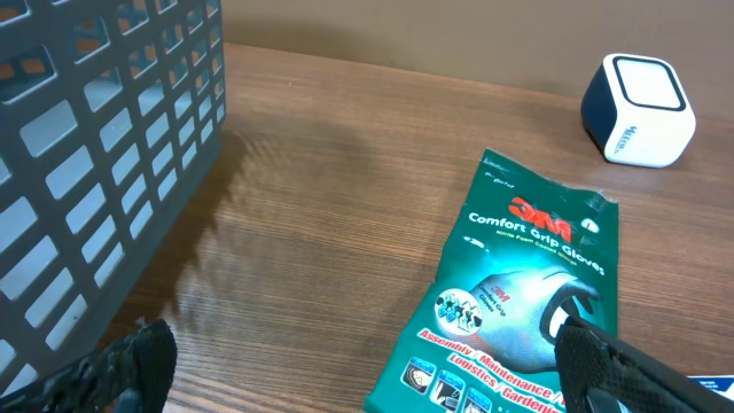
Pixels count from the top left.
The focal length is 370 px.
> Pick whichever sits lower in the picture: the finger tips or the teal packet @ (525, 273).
the finger tips
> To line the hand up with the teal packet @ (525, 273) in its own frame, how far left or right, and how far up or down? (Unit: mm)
right 116, down 91
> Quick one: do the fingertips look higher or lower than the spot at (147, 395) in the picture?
higher
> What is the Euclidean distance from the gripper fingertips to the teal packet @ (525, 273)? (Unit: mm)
212
